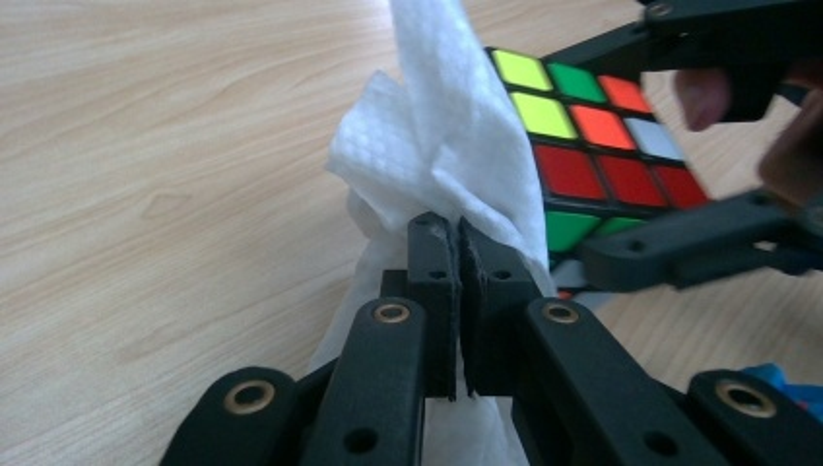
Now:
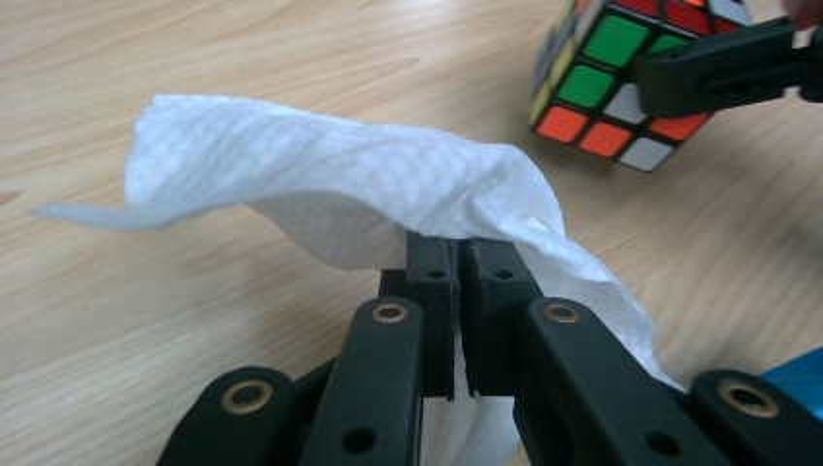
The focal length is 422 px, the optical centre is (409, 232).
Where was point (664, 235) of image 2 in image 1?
hidden
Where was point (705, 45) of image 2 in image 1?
moved
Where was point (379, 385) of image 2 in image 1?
on the gripper
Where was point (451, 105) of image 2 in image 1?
hidden
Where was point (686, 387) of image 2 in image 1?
hidden
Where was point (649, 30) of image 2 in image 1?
moved
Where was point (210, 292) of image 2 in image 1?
[145, 375]
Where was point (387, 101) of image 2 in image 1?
[320, 175]
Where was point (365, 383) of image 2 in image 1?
on the gripper
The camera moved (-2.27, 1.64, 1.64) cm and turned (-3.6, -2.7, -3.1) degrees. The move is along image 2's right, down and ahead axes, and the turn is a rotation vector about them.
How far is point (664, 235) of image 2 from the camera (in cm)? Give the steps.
Same point in image 1: hidden, so can't triangulate
Estimated depth ≈ 19.1 cm
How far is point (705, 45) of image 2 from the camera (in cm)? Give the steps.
Same point in image 1: it moved, so can't triangulate
Estimated depth ≈ 12.5 cm
